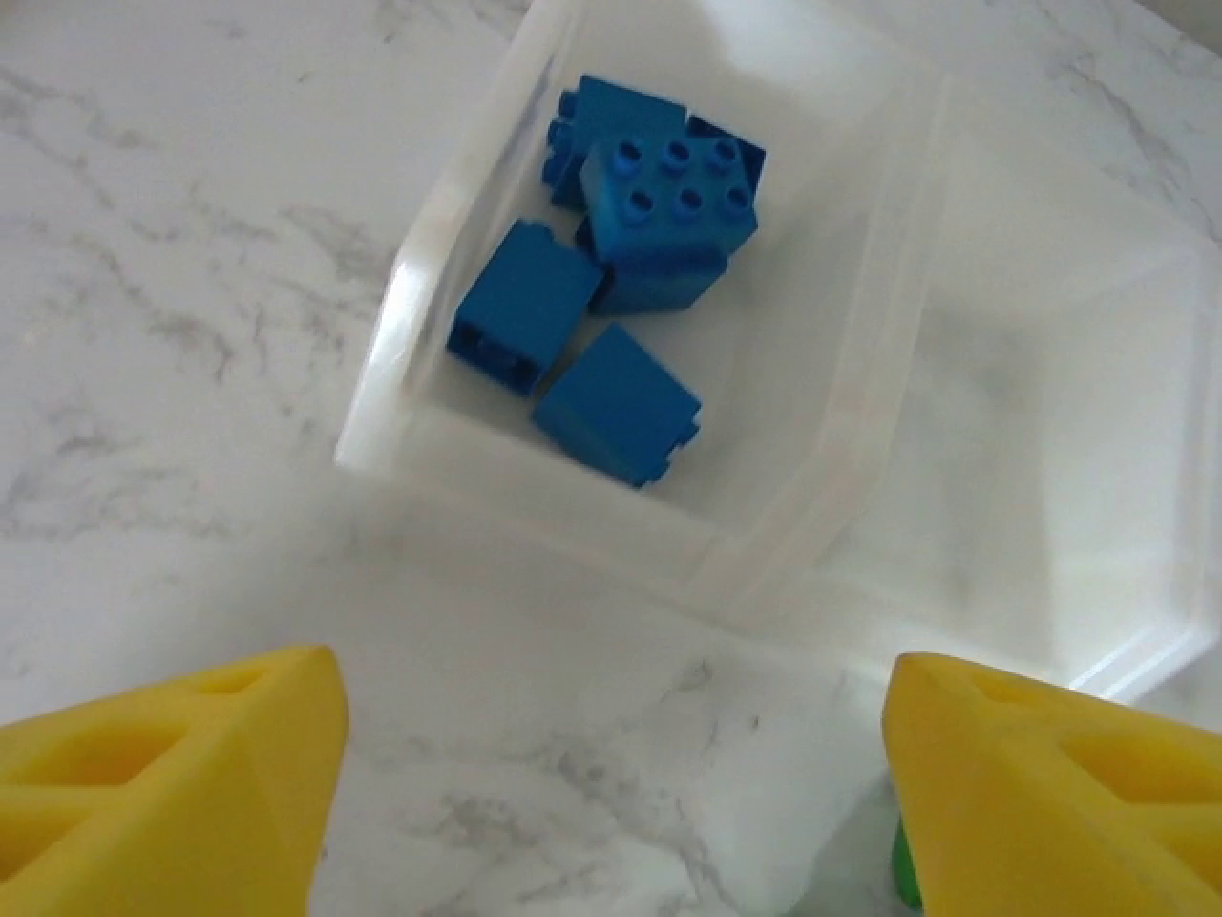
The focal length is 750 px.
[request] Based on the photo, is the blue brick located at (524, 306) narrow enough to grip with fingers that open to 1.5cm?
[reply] no
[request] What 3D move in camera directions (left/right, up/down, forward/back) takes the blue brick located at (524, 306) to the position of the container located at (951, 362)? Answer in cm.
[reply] right by 16.9cm; down by 0.5cm; forward by 9.0cm
